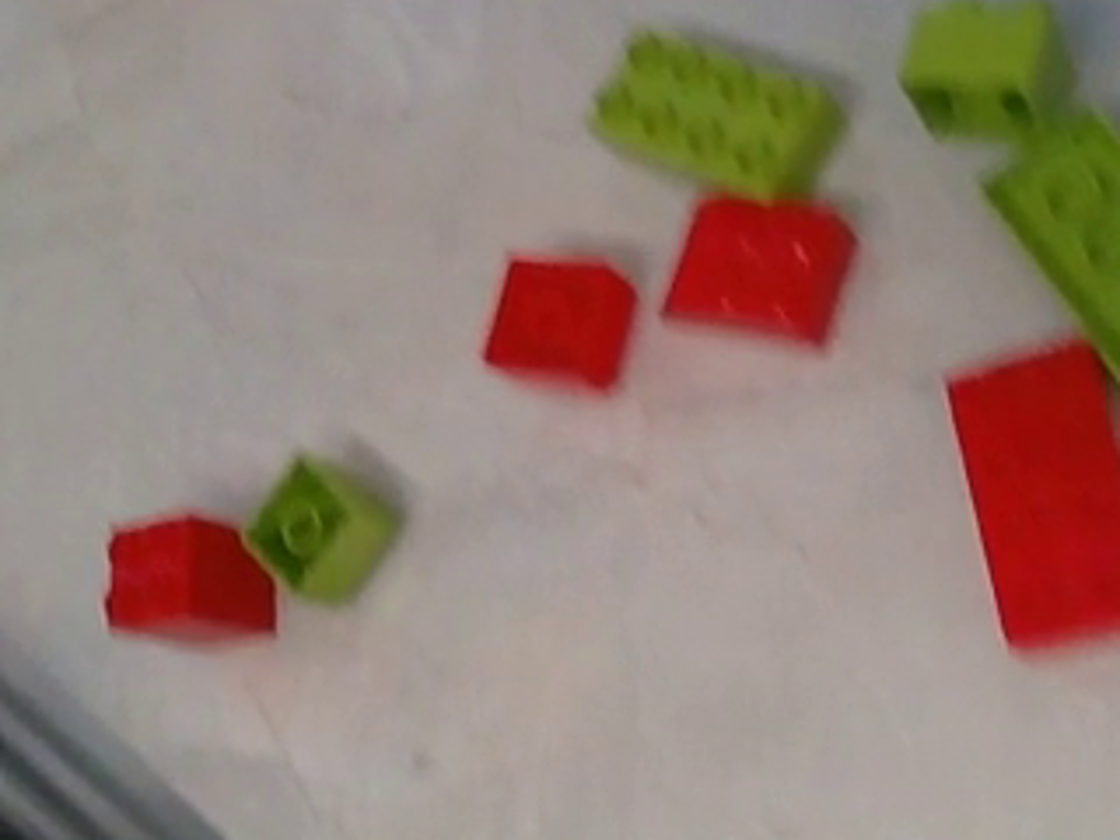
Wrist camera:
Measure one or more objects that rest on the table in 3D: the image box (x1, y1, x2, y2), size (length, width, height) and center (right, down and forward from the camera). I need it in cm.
- red toy brick: [665, 196, 858, 346]; [4.2, 3.4, 1.7]; [5.2, -3.7, 35.3] cm
- red toy brick: [483, 259, 637, 392]; [3.2, 3.2, 2.3]; [0.3, -2.4, 37.4] cm
- red toy brick: [105, 514, 276, 644]; [3.2, 3.2, 4.0]; [-10.7, 5.0, 40.6] cm

